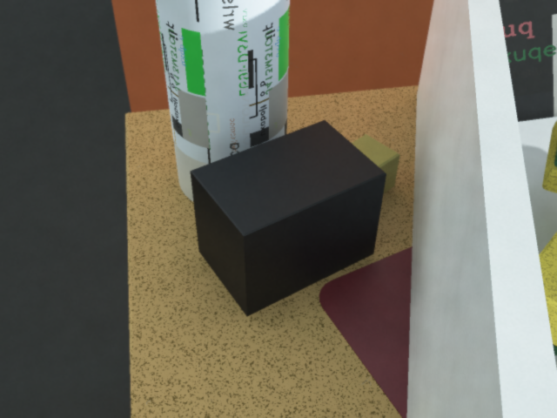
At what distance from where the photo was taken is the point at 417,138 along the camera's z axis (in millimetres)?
483

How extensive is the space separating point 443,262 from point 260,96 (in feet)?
0.537

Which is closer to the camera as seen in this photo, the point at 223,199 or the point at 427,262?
the point at 427,262

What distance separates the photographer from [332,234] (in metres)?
0.373

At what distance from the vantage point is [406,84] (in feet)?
2.561

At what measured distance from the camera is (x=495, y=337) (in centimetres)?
16.4

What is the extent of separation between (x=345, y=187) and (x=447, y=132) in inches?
2.71

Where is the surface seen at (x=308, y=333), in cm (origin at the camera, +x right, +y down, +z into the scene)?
(1.7, 7.0, 36.9)

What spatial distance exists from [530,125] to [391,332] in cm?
23.3

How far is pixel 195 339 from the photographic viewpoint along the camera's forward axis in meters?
0.366

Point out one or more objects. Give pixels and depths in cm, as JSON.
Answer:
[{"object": "box", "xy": [286, 213], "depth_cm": 34.2}]

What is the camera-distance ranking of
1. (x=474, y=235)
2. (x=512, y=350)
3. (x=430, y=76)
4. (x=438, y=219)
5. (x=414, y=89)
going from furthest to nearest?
1. (x=414, y=89)
2. (x=430, y=76)
3. (x=438, y=219)
4. (x=474, y=235)
5. (x=512, y=350)

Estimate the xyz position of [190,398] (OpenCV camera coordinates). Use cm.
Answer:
(-4.6, 9.8, 33.9)

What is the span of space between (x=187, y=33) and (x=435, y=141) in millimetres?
146

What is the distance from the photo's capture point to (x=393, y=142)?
49.6 centimetres

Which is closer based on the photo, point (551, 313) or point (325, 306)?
point (551, 313)

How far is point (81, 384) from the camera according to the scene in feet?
3.486

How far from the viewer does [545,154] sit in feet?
1.582
